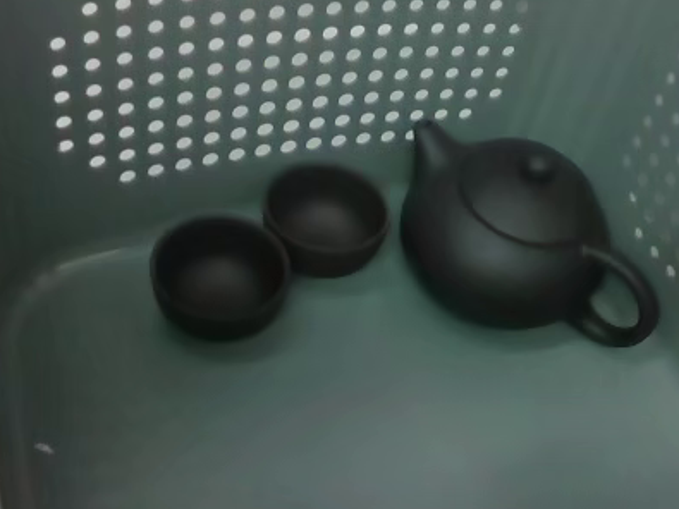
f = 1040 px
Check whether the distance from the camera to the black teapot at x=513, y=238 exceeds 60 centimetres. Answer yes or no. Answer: No.
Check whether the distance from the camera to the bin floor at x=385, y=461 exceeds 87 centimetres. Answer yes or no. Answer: No.
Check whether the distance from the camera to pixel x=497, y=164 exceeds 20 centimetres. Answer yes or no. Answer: Yes.
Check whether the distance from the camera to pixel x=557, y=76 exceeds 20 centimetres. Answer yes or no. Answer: Yes.
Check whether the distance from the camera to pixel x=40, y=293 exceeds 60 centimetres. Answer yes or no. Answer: No.
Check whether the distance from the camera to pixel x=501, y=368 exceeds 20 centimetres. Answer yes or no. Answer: Yes.
